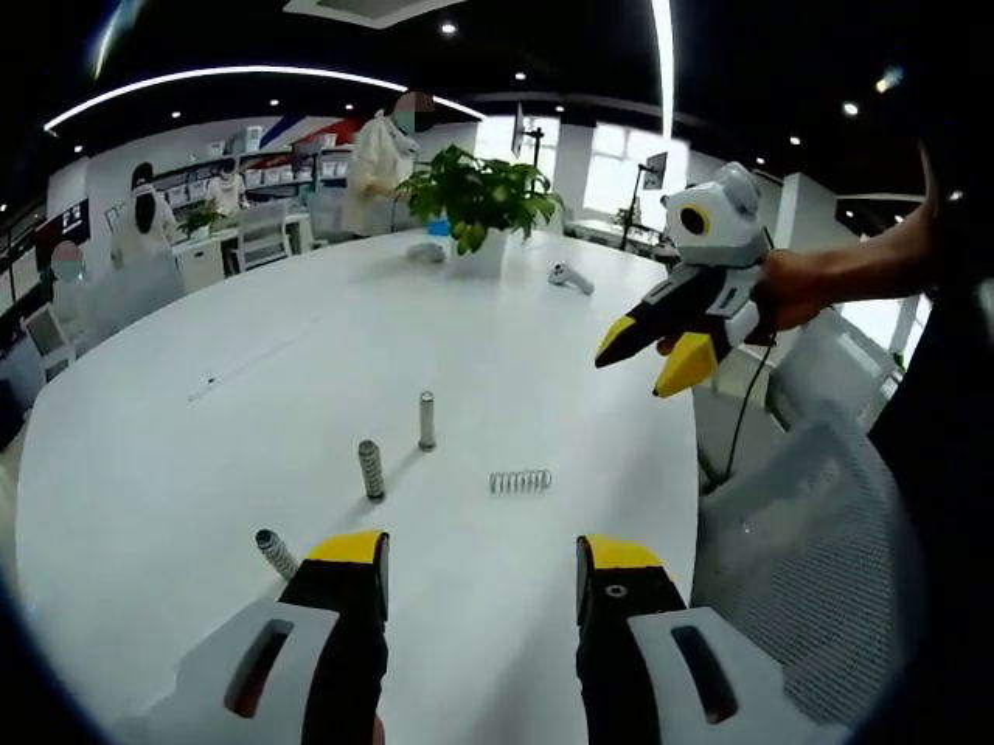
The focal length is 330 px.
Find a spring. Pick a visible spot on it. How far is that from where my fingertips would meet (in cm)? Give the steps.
Where the fingertips would meet: at (497, 539), depth ≈ 11.6 cm
Spring: at (521, 481), depth ≈ 27.9 cm
Ahead = object depth - fingertip depth = 27.9 - 11.6 = 16.3 cm
Right of the fingertips ≈ 2.5 cm
Down from the fingertips ≈ 2.6 cm
Straight-line distance = √(ahead² + right² + down²) = √(16.3² + 2.5² + 2.6²) = 16.7 cm
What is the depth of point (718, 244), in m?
0.186
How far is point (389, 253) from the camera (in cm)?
96.8
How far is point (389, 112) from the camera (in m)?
1.189
